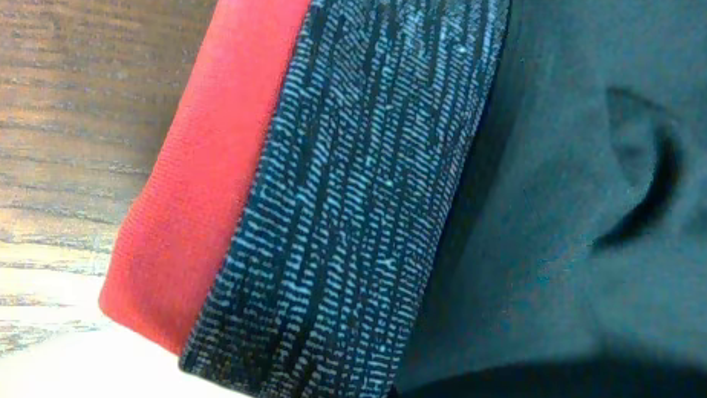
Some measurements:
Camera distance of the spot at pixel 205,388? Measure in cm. 13.8cm
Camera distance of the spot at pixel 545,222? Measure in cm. 15.4cm
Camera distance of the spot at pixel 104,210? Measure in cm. 13.1cm
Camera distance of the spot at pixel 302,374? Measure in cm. 8.1cm
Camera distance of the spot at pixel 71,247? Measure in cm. 13.0cm
